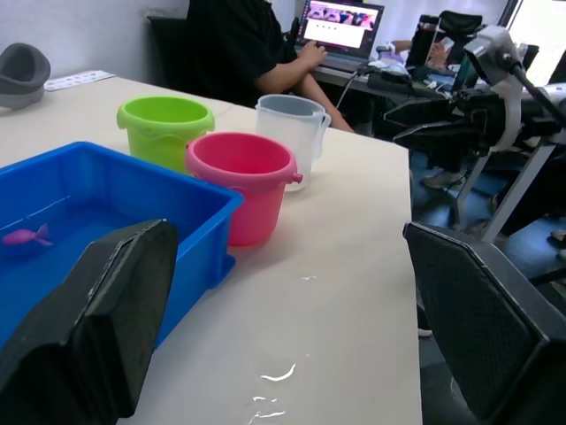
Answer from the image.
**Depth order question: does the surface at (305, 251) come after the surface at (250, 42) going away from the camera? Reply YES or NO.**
NO

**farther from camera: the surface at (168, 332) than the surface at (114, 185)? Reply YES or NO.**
NO

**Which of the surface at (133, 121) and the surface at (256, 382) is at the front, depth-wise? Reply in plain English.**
Looks like the surface at (256, 382).

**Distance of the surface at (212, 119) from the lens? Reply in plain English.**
Its depth is about 0.449 m.

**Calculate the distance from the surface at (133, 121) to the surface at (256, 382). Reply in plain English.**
Roughly 0.316 m in a straight line.

